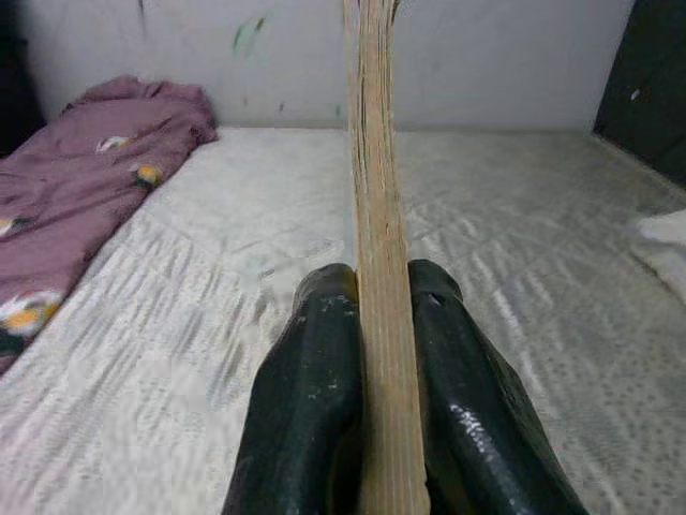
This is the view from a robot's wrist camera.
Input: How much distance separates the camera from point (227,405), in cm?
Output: 52.1 centimeters
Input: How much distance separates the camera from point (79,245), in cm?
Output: 78.0 centimeters
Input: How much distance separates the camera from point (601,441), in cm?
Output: 48.4 centimeters
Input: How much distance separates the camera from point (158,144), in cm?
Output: 115.4 centimeters
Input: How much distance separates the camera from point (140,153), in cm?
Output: 110.9 centimeters
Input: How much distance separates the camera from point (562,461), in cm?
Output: 46.3 centimeters
